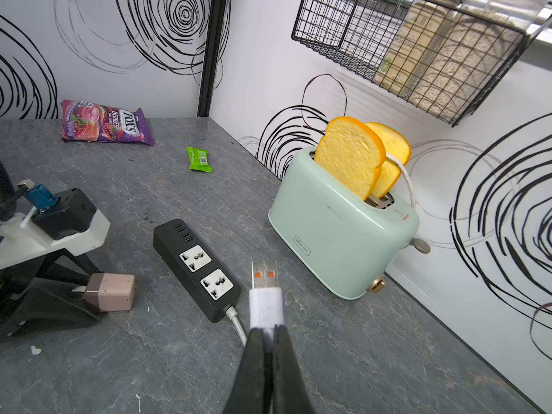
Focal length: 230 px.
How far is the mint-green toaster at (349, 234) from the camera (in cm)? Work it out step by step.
Actual size ≈ 21.2 cm
Edges: (277, 192), (391, 259)
Size in the image = √((391 - 277)² + (259 - 192)²) = 132 px
Depth = focal length · actual size / size in the image = 230 · 21.2 / 132 = 36.9 cm
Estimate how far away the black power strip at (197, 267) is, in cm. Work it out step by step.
Actual size ≈ 15.7 cm
Edges: (163, 224), (228, 307)
Size in the image = √((228 - 163)² + (307 - 224)²) = 105 px
Depth = focal length · actual size / size in the image = 230 · 15.7 / 105 = 34.4 cm
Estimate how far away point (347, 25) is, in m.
0.432
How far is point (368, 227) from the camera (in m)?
0.323
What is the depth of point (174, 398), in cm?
24.3
